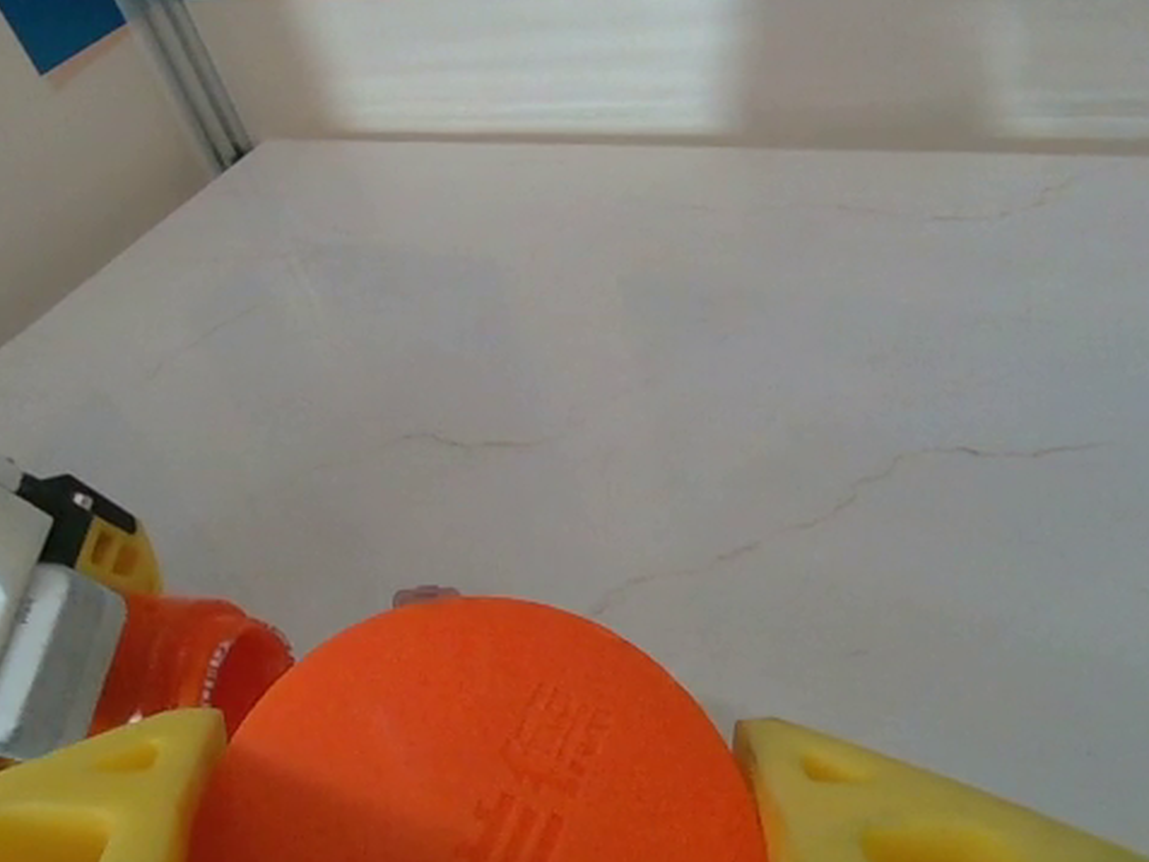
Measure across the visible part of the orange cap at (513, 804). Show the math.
Physical span ≈ 4.7 cm
Edges: (201, 804), (755, 804)
Span in pixels = 755 − 201 = 554 px
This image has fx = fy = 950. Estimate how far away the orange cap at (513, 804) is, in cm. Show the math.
Distance from the camera = focal length × physical span ÷ span in pixels = 950 × 4.7 ÷ 554 = 8.1 cm
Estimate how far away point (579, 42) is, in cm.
64.1
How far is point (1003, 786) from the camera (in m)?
0.281
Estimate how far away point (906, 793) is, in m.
0.076
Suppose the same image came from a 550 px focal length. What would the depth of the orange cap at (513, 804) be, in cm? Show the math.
Distance from the camera = focal length × physical span ÷ span in pixels = 550 × 4.7 ÷ 554 = 4.7 cm
